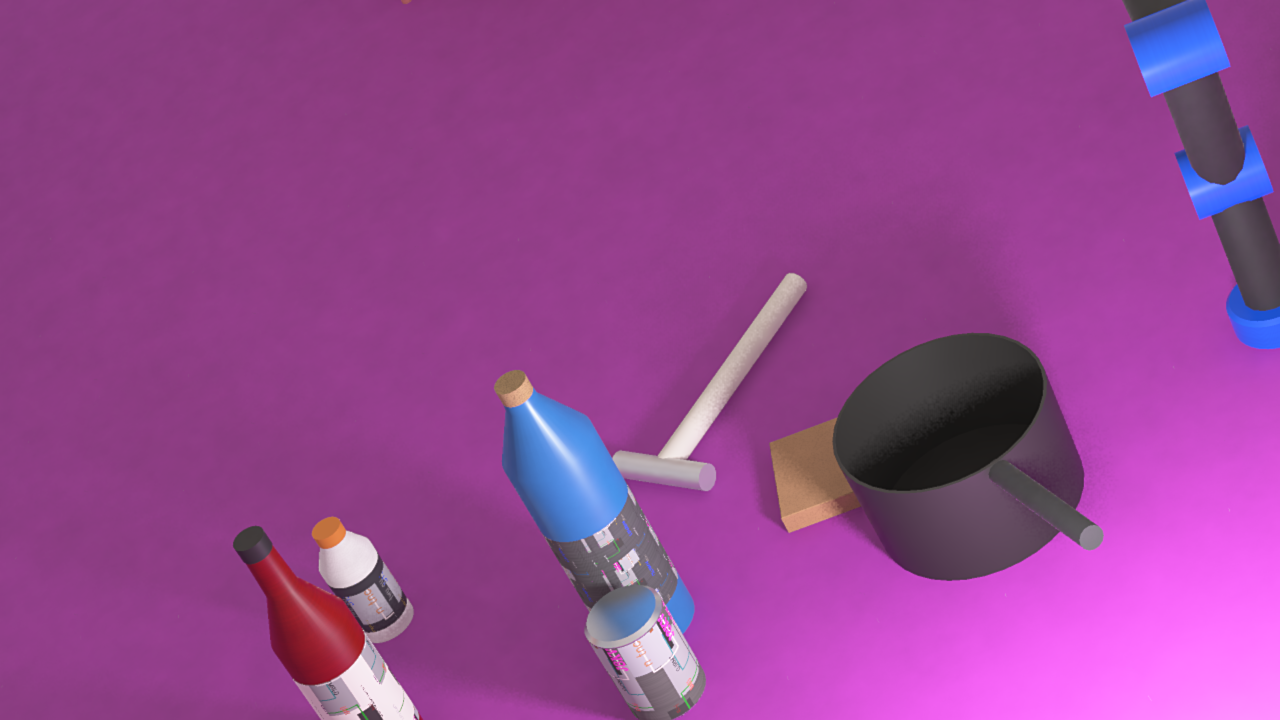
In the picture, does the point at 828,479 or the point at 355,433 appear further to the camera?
the point at 355,433

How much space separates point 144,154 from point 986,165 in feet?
4.059

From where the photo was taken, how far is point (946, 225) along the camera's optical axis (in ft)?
10.077

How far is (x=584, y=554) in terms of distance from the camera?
8.851 ft

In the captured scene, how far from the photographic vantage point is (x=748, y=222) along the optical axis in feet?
10.550

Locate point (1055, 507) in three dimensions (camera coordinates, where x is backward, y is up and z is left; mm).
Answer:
(-2498, -121, -341)

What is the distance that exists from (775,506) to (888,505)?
23.2 centimetres

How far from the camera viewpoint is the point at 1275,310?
272.2 cm

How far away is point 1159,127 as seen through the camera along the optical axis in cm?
304.8

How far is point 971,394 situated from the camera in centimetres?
279.0

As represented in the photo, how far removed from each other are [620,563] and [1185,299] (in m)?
0.592

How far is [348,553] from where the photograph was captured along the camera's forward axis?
289.0 cm

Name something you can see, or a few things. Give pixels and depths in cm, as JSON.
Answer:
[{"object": "pot", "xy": [948, 438], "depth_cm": 282.0}, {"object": "bottle", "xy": [582, 500], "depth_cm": 266.2}]

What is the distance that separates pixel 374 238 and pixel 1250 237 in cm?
117.6

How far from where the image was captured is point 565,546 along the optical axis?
269.7cm

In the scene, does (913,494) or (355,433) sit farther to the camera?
(355,433)

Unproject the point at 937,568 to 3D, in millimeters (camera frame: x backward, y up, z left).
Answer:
(-2681, -184, -262)

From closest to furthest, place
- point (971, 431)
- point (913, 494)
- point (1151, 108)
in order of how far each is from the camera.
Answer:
point (913, 494) < point (971, 431) < point (1151, 108)
